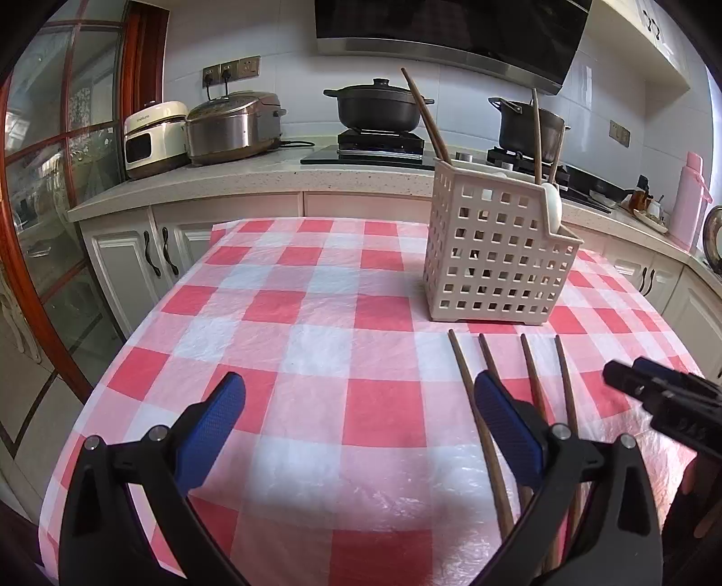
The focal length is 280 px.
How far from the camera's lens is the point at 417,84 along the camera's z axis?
2.554 feet

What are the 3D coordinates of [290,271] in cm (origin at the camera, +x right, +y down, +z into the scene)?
(-8.7, -3.2, 34.3)

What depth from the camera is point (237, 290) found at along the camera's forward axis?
0.993ft

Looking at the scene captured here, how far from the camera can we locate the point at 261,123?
2.088 ft

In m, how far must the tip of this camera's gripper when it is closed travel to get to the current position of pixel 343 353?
0.102

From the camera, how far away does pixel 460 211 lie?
0.677ft

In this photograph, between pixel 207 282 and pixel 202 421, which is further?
pixel 207 282

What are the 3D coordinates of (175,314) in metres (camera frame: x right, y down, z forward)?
(-0.206, 0.020, 0.261)

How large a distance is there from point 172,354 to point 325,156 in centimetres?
50.1

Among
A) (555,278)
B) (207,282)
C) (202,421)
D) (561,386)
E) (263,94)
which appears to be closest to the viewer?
(202,421)

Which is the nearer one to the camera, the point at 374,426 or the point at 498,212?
the point at 374,426

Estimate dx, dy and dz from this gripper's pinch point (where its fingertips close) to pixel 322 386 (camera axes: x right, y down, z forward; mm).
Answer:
(-28, 33, 71)

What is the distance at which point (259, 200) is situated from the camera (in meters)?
0.487

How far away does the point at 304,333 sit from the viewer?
0.249 meters

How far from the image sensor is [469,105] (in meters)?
0.807

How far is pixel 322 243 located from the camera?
412 mm

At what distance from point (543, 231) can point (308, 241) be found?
1.063ft

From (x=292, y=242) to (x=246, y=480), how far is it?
0.345 metres

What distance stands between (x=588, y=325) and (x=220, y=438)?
15.20 inches

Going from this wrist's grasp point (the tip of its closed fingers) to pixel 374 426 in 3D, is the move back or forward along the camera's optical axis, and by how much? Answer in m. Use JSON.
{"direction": "forward", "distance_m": 0.044}

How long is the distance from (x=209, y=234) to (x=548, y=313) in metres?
0.620

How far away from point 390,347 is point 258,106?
2.399 feet

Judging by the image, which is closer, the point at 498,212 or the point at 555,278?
the point at 498,212

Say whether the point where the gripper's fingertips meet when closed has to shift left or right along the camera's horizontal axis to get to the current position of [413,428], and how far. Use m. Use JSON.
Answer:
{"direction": "right", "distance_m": 0.037}

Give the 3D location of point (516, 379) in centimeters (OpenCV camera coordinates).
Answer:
(13.5, 7.1, 20.5)

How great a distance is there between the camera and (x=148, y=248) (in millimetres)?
547

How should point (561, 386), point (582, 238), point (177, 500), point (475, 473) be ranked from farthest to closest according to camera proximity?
point (582, 238)
point (561, 386)
point (475, 473)
point (177, 500)
